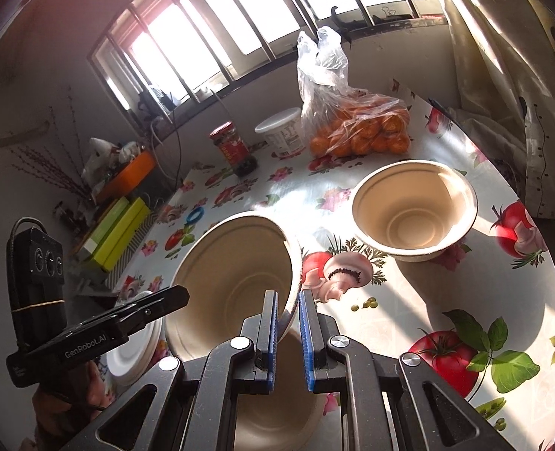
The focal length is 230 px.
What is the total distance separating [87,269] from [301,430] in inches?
32.80

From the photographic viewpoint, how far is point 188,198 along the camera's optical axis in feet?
2.24

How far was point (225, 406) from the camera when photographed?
0.156 ft

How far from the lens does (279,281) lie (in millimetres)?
189

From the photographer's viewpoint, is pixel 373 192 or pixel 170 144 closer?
pixel 373 192

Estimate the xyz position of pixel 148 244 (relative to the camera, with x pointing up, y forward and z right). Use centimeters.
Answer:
(-4.9, 56.9, -35.7)

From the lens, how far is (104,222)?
604 mm

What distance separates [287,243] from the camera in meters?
0.15

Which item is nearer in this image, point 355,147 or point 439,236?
point 439,236

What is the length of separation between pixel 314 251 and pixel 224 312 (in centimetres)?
13.4

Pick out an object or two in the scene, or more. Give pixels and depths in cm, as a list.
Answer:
- orange tray (133, 173): 68.7 cm

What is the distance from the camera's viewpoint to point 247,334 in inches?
3.30

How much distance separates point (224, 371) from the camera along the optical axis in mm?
61

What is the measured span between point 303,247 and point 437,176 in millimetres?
186

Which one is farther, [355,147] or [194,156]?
[194,156]

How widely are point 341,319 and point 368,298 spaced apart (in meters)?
0.03

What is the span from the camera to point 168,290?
16.6 cm

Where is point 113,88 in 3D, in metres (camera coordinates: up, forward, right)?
(0.541, 0.610, -0.640)
